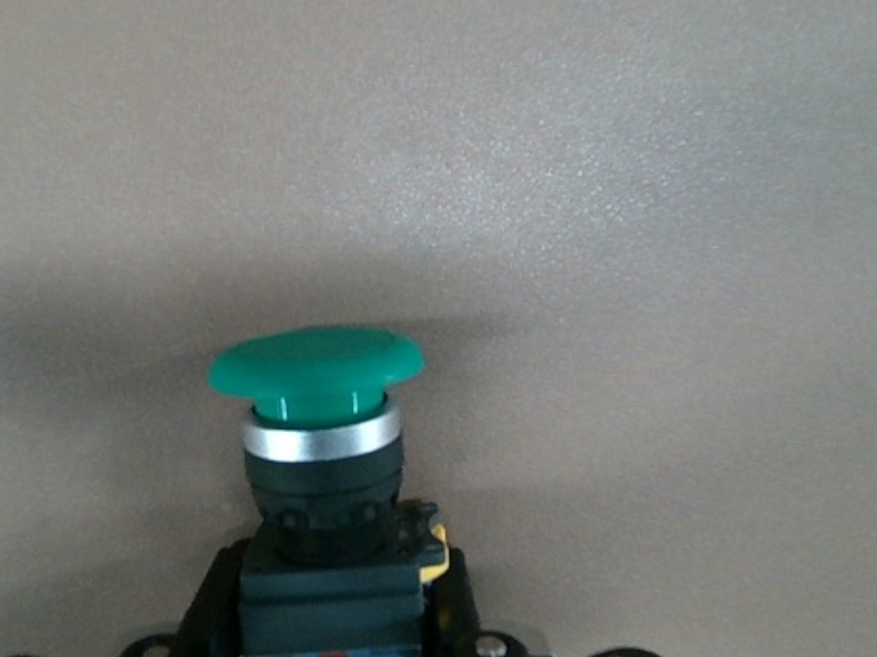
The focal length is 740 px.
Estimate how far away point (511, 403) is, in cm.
15.4
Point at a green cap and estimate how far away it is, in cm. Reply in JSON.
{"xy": [310, 377], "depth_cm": 12.7}
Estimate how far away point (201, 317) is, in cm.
15.1
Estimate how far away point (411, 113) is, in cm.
14.8
